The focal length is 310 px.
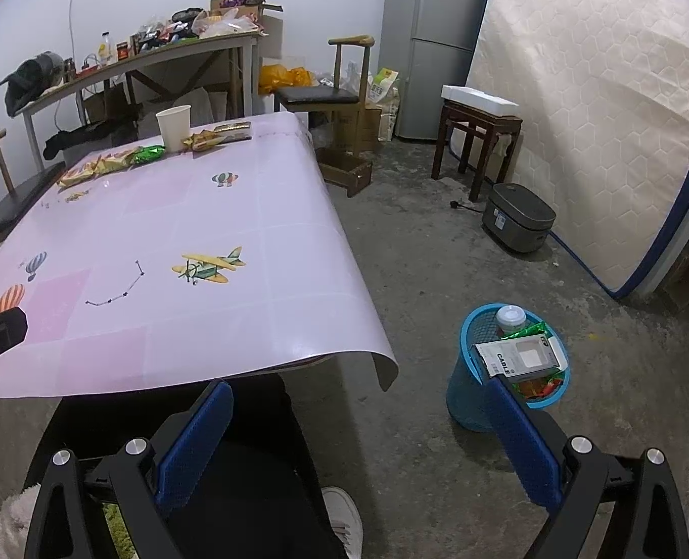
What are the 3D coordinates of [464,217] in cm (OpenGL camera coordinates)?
(52.5, 27.7, -128.2)

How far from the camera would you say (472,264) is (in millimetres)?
1048

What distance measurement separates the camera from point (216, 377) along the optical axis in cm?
17.8

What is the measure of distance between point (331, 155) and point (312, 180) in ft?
3.865

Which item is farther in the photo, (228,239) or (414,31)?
(414,31)

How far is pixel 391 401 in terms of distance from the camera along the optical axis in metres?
0.667

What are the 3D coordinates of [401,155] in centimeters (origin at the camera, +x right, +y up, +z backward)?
(34.3, 76.5, -177.5)

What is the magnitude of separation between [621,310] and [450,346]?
885 mm

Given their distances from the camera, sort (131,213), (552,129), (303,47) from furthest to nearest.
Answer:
(303,47)
(552,129)
(131,213)

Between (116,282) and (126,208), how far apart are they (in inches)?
6.44

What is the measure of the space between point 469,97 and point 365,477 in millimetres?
1486

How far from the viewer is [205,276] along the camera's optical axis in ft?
0.801

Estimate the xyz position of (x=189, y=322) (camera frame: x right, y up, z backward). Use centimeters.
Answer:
(-11.5, -3.1, -20.8)

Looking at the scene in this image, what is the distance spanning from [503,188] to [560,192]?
353 mm

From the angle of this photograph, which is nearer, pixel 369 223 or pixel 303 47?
pixel 369 223

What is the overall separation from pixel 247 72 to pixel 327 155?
0.633 metres

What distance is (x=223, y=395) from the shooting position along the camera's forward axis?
10.6 centimetres

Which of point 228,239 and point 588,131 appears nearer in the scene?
point 228,239

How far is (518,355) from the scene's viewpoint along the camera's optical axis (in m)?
0.486

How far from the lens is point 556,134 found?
1081 millimetres

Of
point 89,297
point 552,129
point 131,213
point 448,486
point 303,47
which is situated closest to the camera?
point 89,297

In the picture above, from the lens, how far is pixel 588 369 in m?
0.715

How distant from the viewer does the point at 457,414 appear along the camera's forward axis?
605mm
